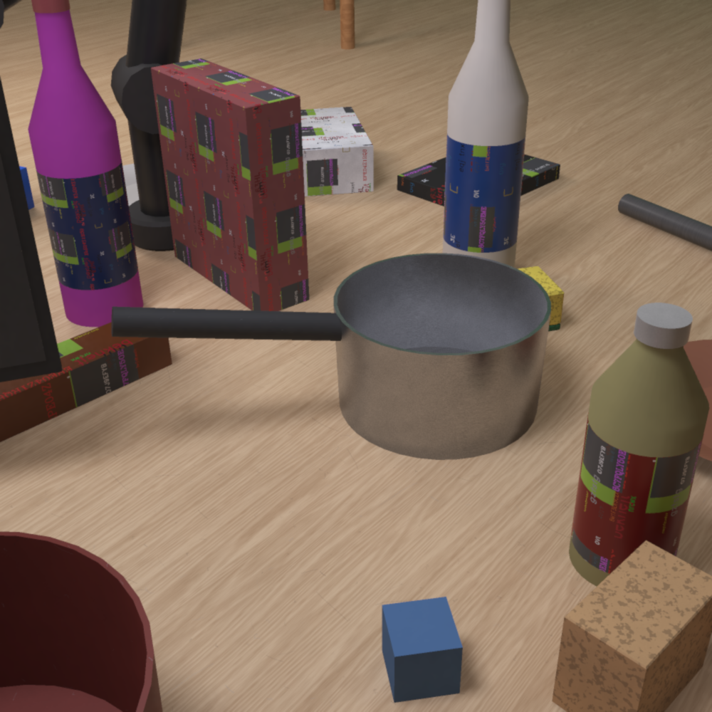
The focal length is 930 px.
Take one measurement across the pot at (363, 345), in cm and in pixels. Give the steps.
Real span ~ 32.3 cm
Opposite edges: (112, 311), (542, 370)
Span in pixels = sqrt((542 - 112)**2 + (370 - 311)**2) = 434 px
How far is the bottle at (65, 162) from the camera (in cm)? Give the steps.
Real span ~ 7.4 cm
Opposite edges: (36, 169), (119, 152)
Span in pixels = sqrt((119 - 36)**2 + (169 - 152)**2) = 85 px
Distance from the camera = focal length * real span / span in pixels = 930 * 7.4 / 85 = 81.0 cm
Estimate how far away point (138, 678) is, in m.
0.474
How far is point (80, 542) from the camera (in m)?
0.635
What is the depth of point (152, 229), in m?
1.018
